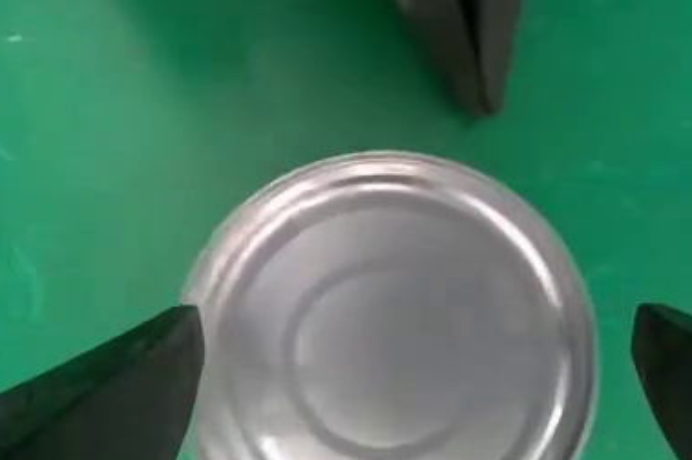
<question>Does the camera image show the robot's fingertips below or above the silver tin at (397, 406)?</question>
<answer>above</answer>
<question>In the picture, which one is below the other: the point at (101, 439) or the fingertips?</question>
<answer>the point at (101, 439)</answer>
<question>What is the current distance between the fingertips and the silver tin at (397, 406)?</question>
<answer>29 mm</answer>
